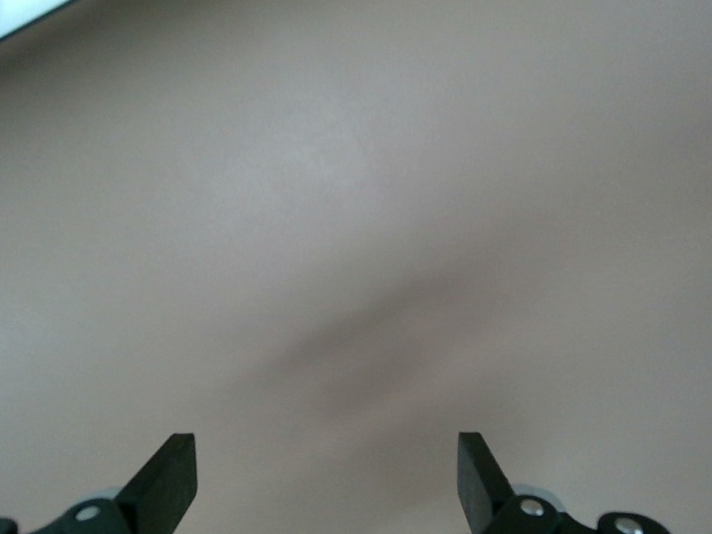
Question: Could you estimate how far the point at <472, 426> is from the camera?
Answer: Roughly 56.0 cm from the viewpoint.

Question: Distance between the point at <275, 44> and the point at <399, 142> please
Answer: roughly 17.1 cm

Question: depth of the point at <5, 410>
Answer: That's 53.1 cm.

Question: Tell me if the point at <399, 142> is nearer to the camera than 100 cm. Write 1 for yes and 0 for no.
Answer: 1

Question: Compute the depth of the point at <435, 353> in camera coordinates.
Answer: Roughly 54.4 cm.

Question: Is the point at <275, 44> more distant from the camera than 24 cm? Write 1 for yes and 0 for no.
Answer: 1

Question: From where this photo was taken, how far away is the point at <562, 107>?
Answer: It's about 50.3 cm away.

